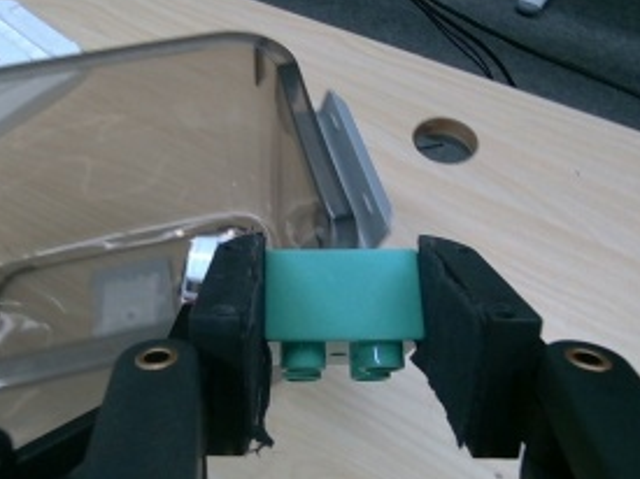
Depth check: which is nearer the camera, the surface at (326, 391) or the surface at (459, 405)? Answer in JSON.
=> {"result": "surface at (459, 405)"}
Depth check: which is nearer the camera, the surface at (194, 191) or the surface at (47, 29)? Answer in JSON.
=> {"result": "surface at (194, 191)"}
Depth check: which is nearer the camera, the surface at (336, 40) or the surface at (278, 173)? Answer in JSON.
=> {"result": "surface at (278, 173)"}
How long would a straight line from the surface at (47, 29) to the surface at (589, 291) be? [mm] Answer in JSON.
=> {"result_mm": 496}
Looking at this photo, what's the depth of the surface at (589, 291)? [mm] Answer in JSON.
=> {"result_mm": 324}
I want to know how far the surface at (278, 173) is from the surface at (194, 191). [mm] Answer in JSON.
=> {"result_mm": 72}
